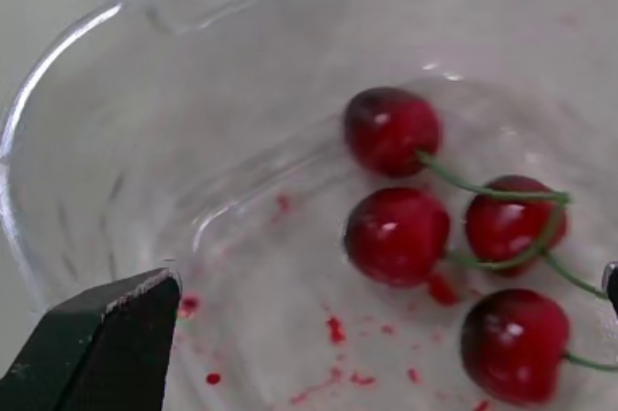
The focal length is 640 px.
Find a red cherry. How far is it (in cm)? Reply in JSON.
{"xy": [389, 123], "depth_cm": 18.5}
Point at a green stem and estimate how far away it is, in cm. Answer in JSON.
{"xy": [554, 263], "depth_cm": 19.1}
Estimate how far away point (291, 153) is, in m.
0.207
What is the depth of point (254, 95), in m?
0.216
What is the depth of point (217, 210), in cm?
20.3
